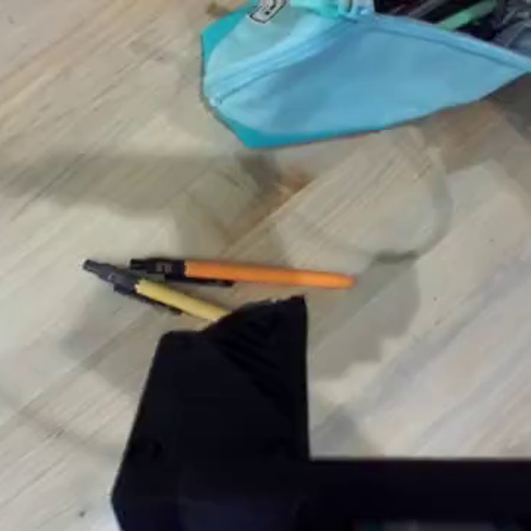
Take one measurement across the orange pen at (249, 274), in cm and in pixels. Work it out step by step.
Real span ≈ 14.6 cm
Edges: (130, 266), (353, 282)
Span in pixels = sqrt((353 - 130)^2 + (282 - 266)^2) = 224 px
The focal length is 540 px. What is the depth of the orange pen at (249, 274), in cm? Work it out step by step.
Distance from the camera = focal length * real span / span in pixels = 540 * 14.6 / 224 = 35.2 cm
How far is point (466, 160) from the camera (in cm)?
39.1
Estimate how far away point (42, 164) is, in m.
0.32
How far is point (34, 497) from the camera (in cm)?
33.0
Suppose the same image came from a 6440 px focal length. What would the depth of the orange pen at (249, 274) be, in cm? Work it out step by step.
Distance from the camera = focal length * real span / span in pixels = 6440 * 14.6 / 224 = 419.8 cm
